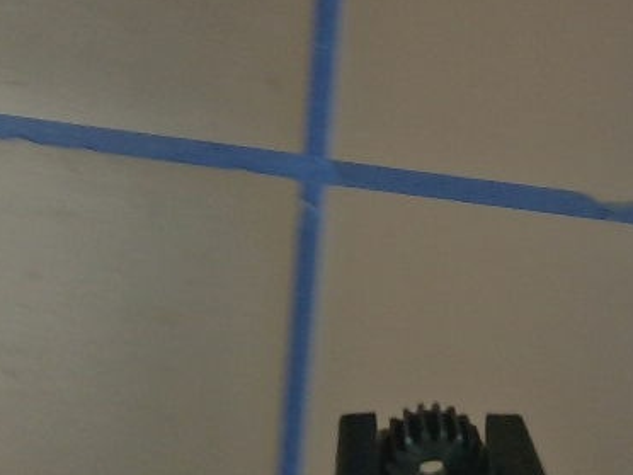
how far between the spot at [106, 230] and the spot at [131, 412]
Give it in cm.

Around 8.2cm.

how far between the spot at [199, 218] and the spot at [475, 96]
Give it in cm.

Around 11.9cm.

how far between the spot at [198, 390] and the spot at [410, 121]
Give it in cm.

Around 14.6cm.

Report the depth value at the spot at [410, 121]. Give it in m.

Somewhere near 0.298m.

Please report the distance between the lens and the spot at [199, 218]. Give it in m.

About 0.321m from the camera.

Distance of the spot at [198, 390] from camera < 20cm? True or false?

False

